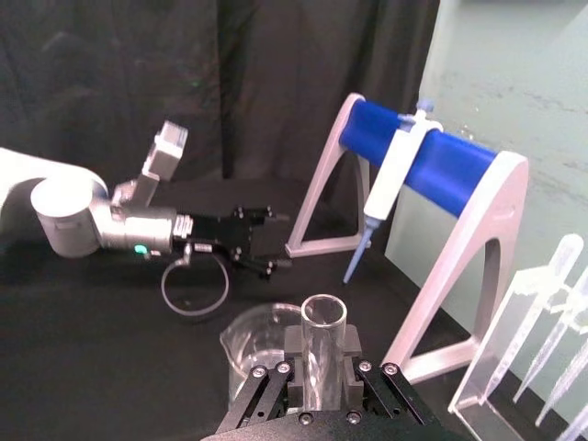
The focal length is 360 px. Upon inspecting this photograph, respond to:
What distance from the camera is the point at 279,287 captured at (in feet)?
1.82

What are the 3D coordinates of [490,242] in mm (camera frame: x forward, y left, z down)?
(362, -198, 21)

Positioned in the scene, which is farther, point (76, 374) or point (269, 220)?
point (269, 220)

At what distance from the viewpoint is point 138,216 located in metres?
0.42

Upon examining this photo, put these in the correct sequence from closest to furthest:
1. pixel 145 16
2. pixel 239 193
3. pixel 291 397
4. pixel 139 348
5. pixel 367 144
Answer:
pixel 291 397
pixel 139 348
pixel 367 144
pixel 145 16
pixel 239 193

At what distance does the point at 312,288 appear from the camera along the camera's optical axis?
562 mm

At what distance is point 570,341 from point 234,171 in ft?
2.56

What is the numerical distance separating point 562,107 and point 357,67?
1.390 ft

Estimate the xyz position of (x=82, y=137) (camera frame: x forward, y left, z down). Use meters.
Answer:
(0.733, 0.431, -0.171)

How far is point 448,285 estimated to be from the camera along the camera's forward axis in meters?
0.35

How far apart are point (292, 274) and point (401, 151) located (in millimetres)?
277

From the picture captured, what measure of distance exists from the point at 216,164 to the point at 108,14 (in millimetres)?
357

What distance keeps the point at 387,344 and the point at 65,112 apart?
28.23 inches

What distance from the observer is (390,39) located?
0.82 metres

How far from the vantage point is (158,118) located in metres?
0.76

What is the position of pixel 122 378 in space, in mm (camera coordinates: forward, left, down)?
(388, 185, 170)

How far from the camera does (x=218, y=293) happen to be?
1.709 feet

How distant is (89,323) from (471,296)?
2.578 feet

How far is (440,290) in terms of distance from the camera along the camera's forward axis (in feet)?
1.17

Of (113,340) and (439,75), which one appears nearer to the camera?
(113,340)

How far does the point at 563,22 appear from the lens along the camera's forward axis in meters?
0.61

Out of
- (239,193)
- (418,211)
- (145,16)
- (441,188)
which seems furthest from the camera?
(418,211)
